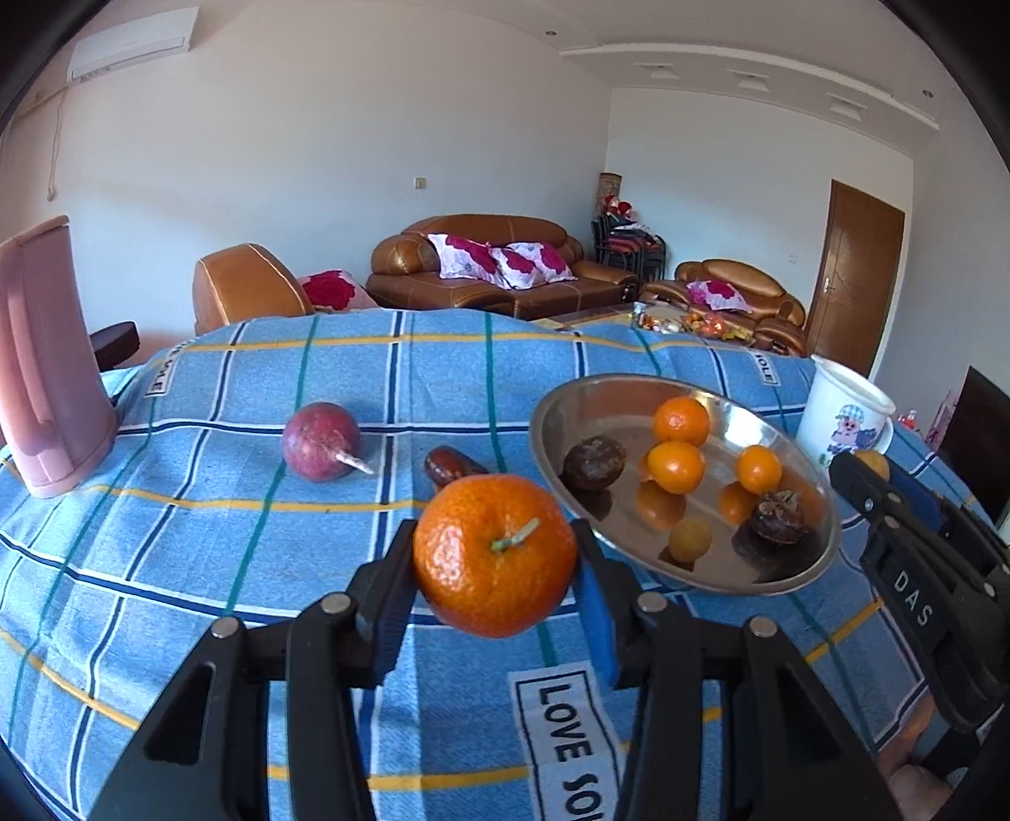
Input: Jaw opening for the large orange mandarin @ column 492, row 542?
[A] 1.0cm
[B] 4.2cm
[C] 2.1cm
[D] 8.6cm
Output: B
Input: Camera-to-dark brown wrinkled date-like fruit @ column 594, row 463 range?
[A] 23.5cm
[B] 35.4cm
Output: A
